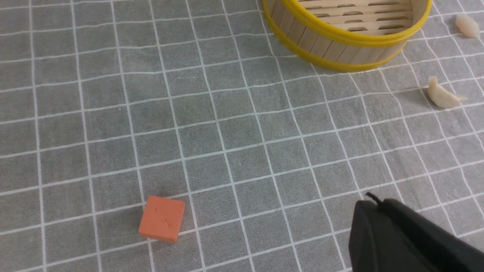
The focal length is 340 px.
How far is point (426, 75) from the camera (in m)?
0.500
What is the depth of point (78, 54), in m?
0.413
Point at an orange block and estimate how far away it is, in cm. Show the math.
Position in the image: (161, 219)
Edges: (156, 239), (167, 198)
Apparent size = √((167 - 156)² + (239 - 198)²) = 42 px
Real size ≈ 3.8 cm
Distance from the camera = focal length · real size / apparent size = 340 · 3.8 / 42 = 30.8 cm
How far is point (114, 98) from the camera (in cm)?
39.7
